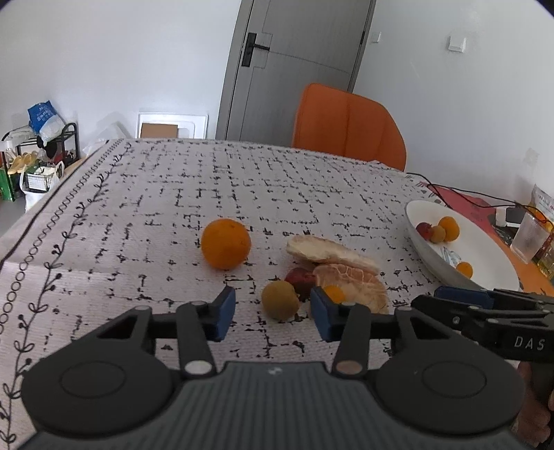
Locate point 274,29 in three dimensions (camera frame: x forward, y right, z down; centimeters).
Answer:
(124.1, 0.0, -125.2)

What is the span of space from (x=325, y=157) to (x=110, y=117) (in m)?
1.536

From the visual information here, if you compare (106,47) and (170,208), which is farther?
(106,47)

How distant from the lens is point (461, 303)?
131 mm

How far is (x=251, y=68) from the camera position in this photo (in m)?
1.372

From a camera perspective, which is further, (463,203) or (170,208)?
(463,203)

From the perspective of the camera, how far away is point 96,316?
13.7cm

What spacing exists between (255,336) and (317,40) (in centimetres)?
179.0

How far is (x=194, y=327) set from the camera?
7.9 centimetres

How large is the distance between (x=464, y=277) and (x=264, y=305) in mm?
202

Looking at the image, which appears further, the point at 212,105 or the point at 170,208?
the point at 212,105

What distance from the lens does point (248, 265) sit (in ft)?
0.720

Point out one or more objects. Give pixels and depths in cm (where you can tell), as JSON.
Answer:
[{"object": "dark red fruit", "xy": [300, 279], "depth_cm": 19.3}, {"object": "patterned tablecloth", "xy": [166, 215], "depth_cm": 24.4}, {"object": "small brownish-green fruit", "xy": [279, 299], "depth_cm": 17.0}, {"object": "small orange fruit", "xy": [334, 293]}, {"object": "big orange", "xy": [226, 243], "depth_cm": 19.3}]

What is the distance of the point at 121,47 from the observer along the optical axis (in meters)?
1.066

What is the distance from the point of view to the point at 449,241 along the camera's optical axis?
322mm

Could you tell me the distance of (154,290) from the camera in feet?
0.564

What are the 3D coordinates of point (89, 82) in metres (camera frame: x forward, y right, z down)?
(1.122, -1.190, -0.957)

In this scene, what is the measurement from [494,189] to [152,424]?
110.7cm
